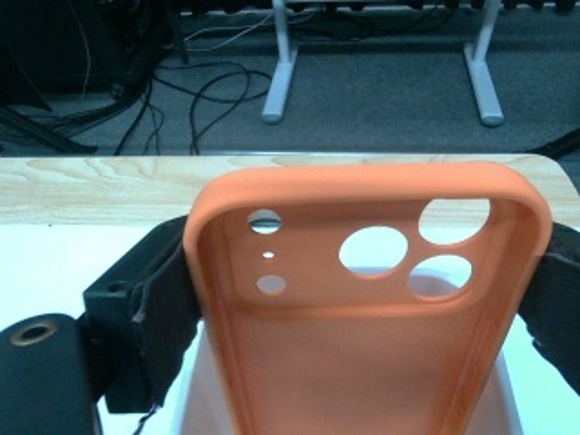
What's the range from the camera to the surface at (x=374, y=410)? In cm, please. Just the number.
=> 11.7
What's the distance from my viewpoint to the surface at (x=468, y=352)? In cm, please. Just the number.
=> 9.7
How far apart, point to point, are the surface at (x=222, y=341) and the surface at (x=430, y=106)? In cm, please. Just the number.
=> 142.2
